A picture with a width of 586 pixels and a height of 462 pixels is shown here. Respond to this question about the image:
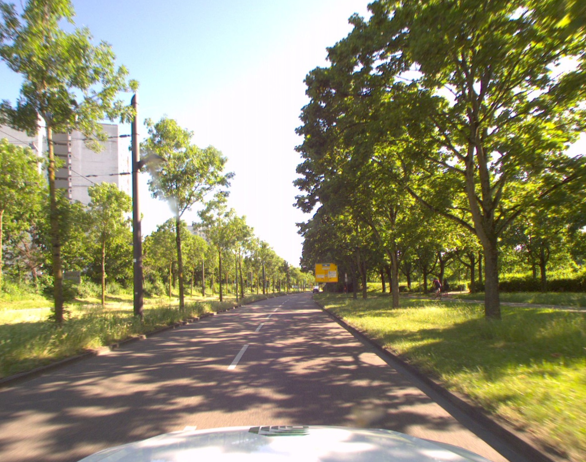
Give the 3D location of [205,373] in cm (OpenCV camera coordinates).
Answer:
(-158, 252, 624)

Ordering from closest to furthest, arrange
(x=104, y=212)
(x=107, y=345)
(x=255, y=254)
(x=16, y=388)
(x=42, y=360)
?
(x=16, y=388)
(x=42, y=360)
(x=107, y=345)
(x=104, y=212)
(x=255, y=254)

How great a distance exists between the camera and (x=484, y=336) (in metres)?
8.88

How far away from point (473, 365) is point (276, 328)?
27.7 feet

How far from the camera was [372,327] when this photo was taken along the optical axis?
36.8 feet

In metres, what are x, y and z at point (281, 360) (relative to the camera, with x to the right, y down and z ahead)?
(-0.25, 2.65, 7.33)

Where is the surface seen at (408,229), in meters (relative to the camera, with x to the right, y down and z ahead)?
(5.36, 0.01, 17.72)

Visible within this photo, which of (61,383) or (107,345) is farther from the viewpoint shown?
(107,345)

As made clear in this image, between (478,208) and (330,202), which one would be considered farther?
(330,202)

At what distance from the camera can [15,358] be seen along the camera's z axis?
249 inches

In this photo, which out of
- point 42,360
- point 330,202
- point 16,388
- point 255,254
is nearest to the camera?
point 16,388

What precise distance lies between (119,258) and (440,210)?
49.1 metres

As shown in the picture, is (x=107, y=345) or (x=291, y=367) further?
(x=107, y=345)

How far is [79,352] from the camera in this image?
758 centimetres

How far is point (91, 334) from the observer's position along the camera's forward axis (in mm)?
8110

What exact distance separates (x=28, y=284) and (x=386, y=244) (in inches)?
1521

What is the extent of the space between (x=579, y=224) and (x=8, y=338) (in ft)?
93.3

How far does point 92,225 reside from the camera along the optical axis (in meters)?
28.5

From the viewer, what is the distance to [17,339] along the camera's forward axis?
23.0 ft

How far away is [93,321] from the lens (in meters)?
9.33

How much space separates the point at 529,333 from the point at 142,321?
10.9m

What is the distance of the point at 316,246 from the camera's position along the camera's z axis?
31.6 m

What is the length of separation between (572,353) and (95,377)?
8.28m
